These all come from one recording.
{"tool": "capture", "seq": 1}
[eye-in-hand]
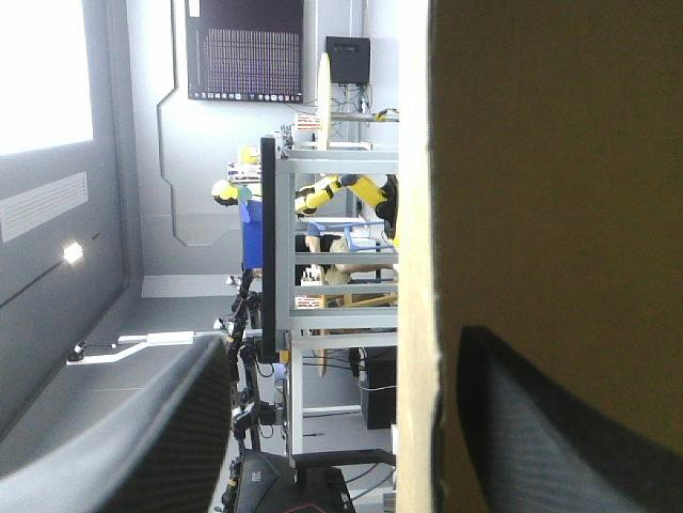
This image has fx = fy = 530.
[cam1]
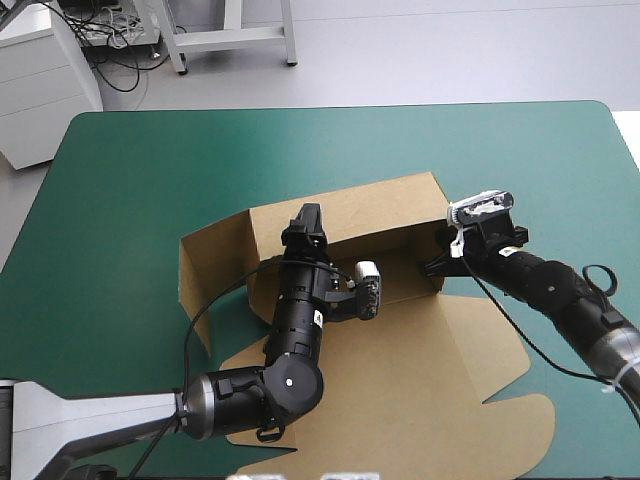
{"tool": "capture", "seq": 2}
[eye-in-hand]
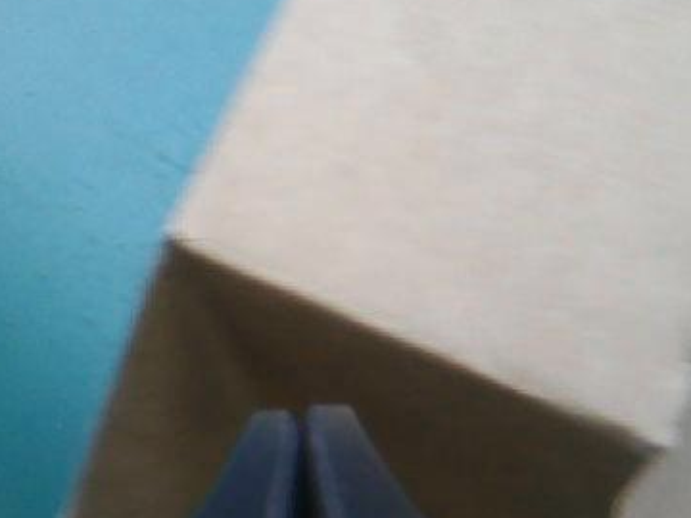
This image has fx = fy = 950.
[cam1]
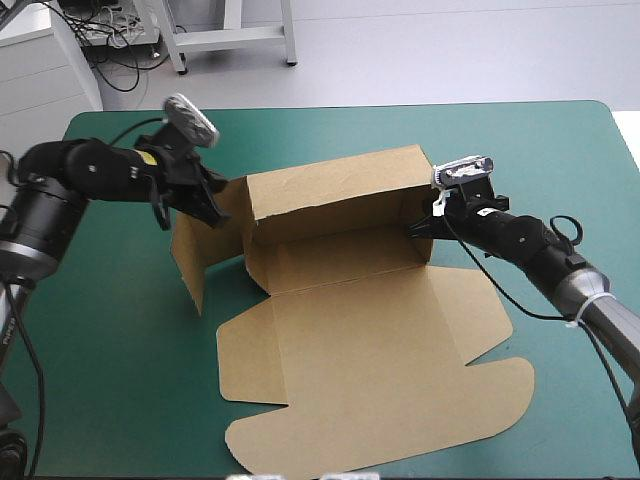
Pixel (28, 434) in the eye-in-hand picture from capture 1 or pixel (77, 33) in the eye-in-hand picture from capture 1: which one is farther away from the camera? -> Pixel (77, 33) in the eye-in-hand picture from capture 1.
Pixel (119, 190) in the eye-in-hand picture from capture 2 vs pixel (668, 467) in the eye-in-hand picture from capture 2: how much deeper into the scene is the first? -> 0.2 ft.
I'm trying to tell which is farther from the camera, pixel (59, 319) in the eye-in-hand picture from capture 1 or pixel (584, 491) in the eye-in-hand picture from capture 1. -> Pixel (59, 319) in the eye-in-hand picture from capture 1.
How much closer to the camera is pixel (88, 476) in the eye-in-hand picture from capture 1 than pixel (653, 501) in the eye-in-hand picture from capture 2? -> 0.9 ft.
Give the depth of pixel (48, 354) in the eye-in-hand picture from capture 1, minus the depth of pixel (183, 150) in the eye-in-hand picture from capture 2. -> 10.1 ft.
